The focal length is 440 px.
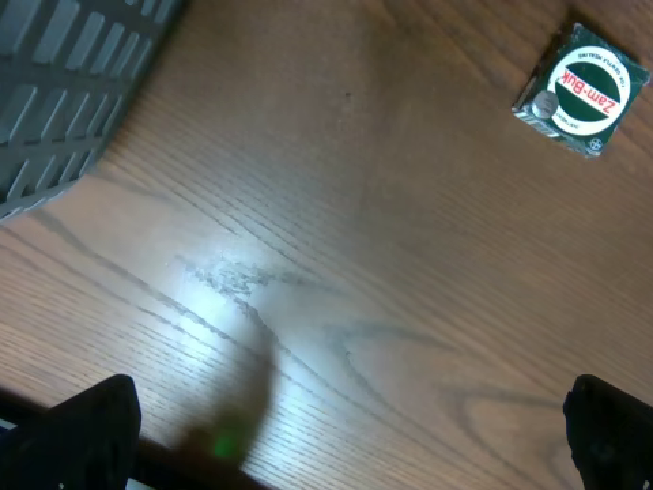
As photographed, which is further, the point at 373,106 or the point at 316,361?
the point at 316,361

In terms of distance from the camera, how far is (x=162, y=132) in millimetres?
315

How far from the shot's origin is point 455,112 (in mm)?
307

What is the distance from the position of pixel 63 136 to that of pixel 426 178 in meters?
0.224

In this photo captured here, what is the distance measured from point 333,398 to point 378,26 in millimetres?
281

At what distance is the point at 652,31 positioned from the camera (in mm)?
292

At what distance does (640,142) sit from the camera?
12.15 inches

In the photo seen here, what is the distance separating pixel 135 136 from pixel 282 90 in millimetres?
108

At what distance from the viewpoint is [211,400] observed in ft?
1.185

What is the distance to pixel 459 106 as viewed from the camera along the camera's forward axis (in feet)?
1.005

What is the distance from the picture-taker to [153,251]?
13.15 inches

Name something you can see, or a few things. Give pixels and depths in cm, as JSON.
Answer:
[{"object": "green tin", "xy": [584, 93], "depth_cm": 27.9}, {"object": "grey basket", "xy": [19, 110], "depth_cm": 17.5}]

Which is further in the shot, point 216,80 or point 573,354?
point 573,354

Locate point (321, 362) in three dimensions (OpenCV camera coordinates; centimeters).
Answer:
(-0.3, 9.4, 35.2)

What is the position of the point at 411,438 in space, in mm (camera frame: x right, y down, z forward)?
(72, 163, 366)

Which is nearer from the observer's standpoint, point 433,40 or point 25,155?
point 25,155

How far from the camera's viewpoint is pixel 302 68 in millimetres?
303

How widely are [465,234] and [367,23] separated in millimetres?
164
